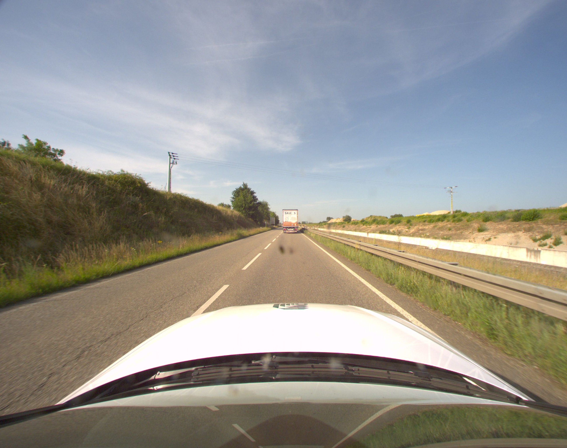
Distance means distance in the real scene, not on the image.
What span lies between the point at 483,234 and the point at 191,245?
6028 cm

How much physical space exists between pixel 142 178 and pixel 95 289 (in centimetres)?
1886

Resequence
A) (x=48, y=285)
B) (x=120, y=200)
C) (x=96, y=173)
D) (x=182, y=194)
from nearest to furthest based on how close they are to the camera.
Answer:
(x=48, y=285), (x=120, y=200), (x=96, y=173), (x=182, y=194)

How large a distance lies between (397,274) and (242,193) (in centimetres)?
6361

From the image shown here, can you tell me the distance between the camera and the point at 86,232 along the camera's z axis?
10.3 m

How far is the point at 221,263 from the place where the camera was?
28.7ft

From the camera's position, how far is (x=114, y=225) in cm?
1313

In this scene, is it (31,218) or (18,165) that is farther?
(18,165)

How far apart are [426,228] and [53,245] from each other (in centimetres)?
8236

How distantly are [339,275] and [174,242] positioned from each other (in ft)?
38.3

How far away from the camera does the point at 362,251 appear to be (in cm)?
862

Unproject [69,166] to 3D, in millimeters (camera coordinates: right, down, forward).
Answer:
(-15755, -4002, 15300)

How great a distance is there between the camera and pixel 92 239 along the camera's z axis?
10.3 metres

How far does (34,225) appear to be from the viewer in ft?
28.2

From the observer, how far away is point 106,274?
655cm

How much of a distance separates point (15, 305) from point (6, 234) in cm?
565

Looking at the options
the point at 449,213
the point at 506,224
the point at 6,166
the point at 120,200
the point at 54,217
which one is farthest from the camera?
the point at 449,213

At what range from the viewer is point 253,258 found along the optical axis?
985 cm

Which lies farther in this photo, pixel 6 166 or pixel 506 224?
pixel 506 224

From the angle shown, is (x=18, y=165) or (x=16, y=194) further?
(x=18, y=165)

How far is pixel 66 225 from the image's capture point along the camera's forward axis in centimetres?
1024

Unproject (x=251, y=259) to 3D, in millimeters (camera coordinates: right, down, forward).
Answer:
(-1633, 1645, 9651)

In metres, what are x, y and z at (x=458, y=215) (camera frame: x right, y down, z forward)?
(52.33, -2.27, 64.97)
